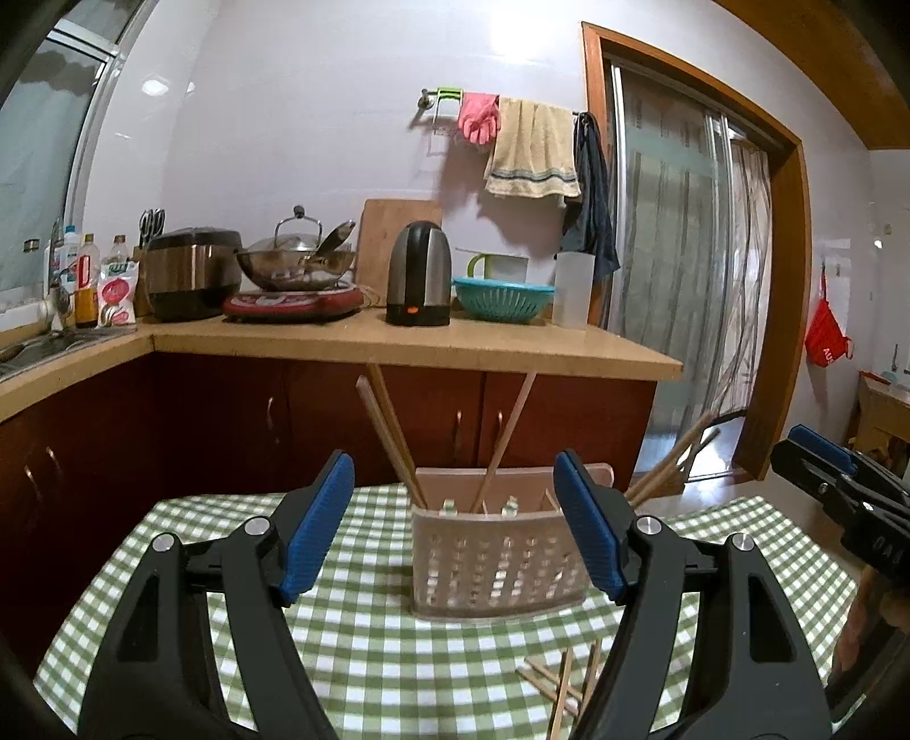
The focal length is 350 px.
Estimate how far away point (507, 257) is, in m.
0.921
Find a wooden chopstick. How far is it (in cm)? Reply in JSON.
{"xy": [529, 378], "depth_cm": 29.9}
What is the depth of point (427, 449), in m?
0.646
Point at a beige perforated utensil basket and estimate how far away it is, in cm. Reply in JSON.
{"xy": [478, 566], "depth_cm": 25.3}
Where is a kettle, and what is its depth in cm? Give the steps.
Position in the image: (418, 299)
Endpoints: (389, 272), (450, 274)
Size in the image = sqrt((450 - 389)^2 + (274 - 272)^2) = 61 px
Real size ≈ 13.6 cm
Depth = focal length * real size / size in the image = 350 * 13.6 / 61 = 78.0 cm
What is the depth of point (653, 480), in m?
0.263
